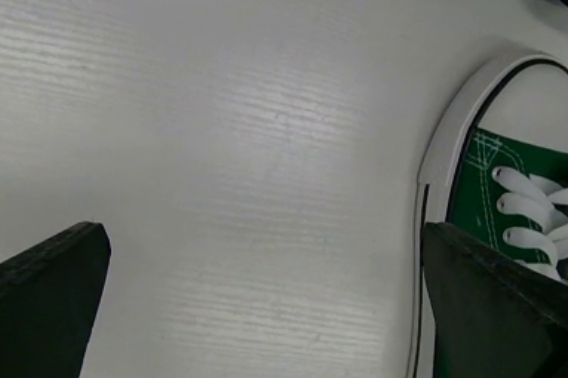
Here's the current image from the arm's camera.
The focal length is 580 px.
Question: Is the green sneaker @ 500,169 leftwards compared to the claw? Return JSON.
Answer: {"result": false}

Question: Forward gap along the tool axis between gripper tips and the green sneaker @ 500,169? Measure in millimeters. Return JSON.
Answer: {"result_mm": 117}

